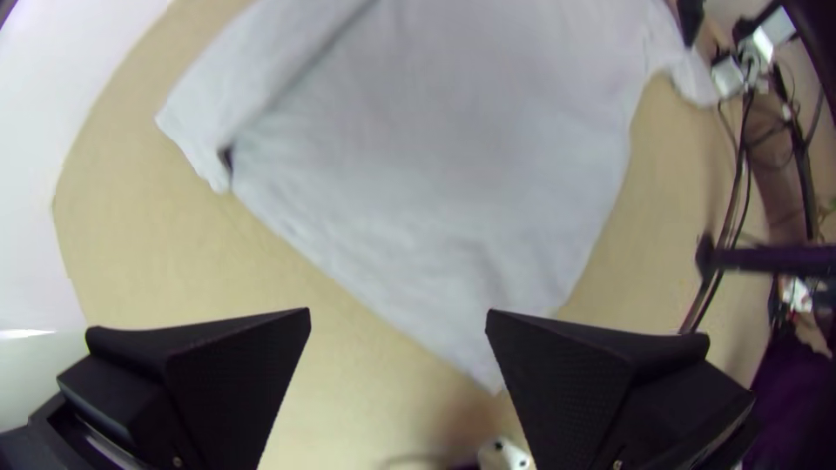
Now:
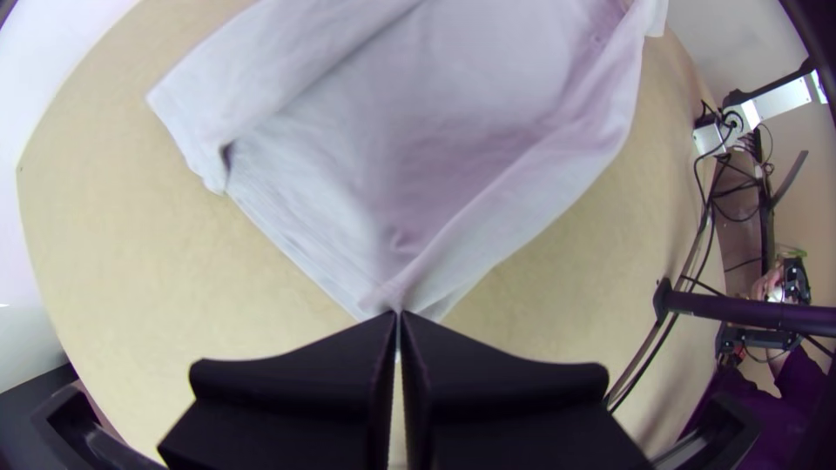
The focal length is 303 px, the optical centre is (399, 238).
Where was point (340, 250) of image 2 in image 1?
[339, 232]
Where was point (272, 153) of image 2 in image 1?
[268, 149]
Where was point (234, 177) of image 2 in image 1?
[237, 177]
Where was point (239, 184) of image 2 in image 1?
[242, 182]
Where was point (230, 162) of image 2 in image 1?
[231, 163]
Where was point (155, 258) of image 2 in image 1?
[176, 261]
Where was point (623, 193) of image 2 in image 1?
[645, 143]
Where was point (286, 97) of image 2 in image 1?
[276, 96]
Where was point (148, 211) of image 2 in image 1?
[167, 219]
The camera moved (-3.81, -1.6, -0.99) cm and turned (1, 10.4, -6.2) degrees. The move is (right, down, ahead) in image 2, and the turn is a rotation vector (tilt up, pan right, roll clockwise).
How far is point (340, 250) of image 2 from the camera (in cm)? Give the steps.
Same point in image 1: (339, 232)
Lens distortion: small
Without the rotation = (339, 232) rotated by (-1, -10.4, 6.2) degrees = (280, 227)
Disparity in x = 280 - 340 = -60 px
Pixels from centre = 280 - 399 = -119 px
Depth = (focal length · move right - pixels from centre · move ahead) / disparity = (303 · (-3.81) - (-119) · (-0.99)) / (-60) = (-1154.43 - 117.81) / (-60) = -1272.24 / (-60) = 21.2 cm
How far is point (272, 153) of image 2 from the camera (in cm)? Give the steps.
Same point in image 1: (268, 149)
Lens distortion: too large to triangulate
Estimated depth ≈ 20.7 cm
